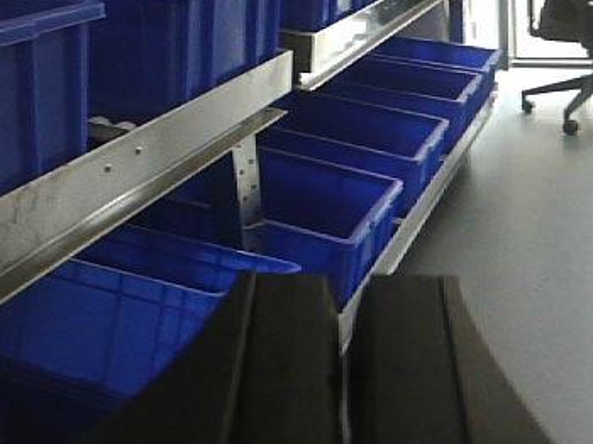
What depth would a depth sensor at the camera report for the spot at (109, 112)? Roughly is fine. Reply in plain English. It's 1.0 meters away.
Next, the distance between the spot at (109, 112) and the spot at (339, 39). Roughly is fine. Reply in plain English. I'd say 0.6 meters.
Give me the range from the camera to the spot at (229, 222). Roughly is fine. Reply in plain English. It's about 1.5 meters away.
Tell me the distance between the camera and the spot at (339, 39). Roughly is fine. Reply in plain English. It's 1.5 meters away.
Report the depth value at the spot at (556, 373). Roughly is fine. Reply in plain English. It's roughly 1.8 meters from the lens.
Which one is closer up, the spot at (585, 331) or the spot at (285, 324)? Reply in plain English. The spot at (285, 324) sits closer.
